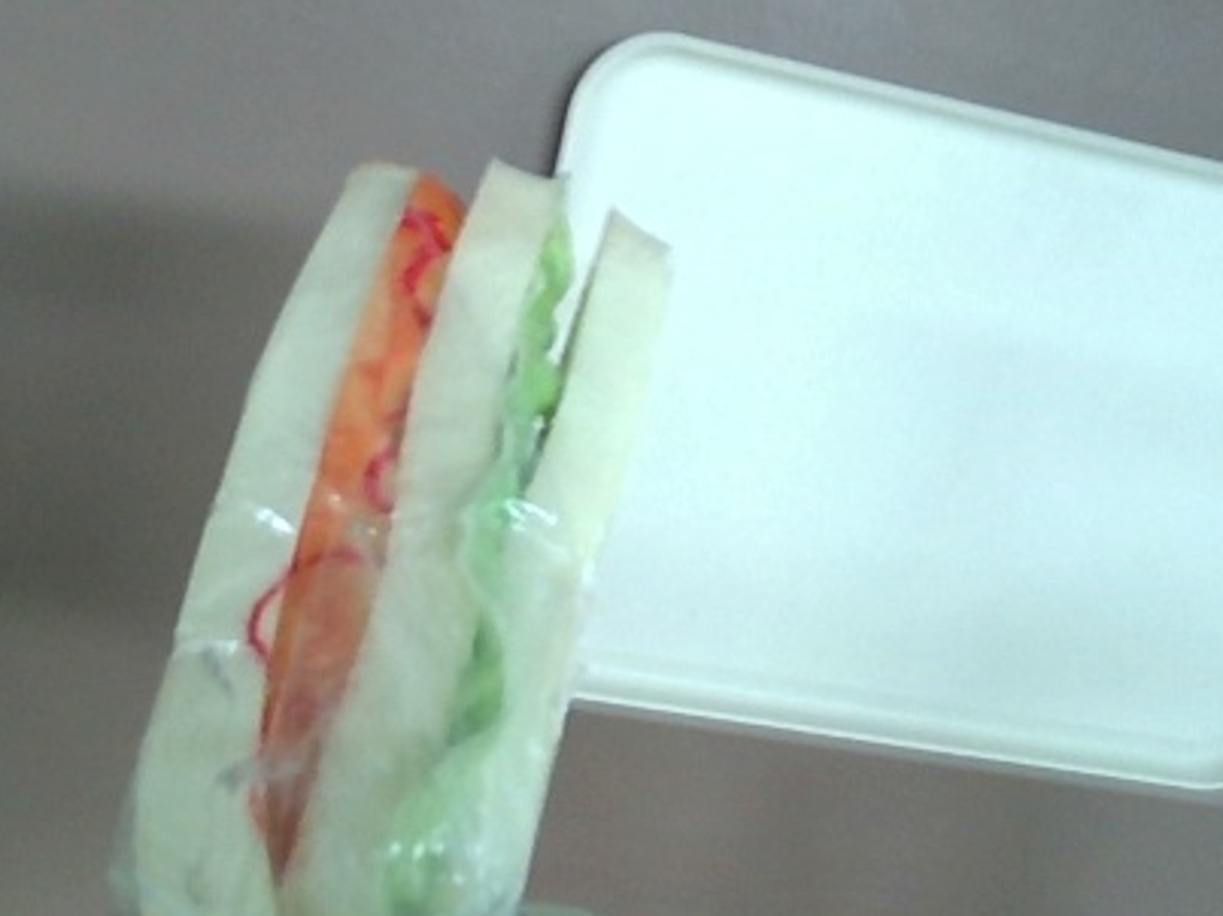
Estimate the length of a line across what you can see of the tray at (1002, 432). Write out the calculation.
Physical span: about 26.6 cm
Edge pixels: (895, 749), (1043, 123)
Apparent span = sqrt((1043 - 895)^2 + (749 - 123)^2) = 643 px
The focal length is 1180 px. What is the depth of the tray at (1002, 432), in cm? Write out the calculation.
Distance = focal length * physical span / apparent span = 1180 * 26.6 / 643 = 48.8 cm
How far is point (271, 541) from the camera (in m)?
0.14
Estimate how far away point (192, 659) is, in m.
0.13
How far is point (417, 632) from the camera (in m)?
0.13
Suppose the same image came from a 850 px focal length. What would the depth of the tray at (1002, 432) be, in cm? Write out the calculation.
Distance = focal length * physical span / apparent span = 850 * 26.6 / 643 = 35.2 cm
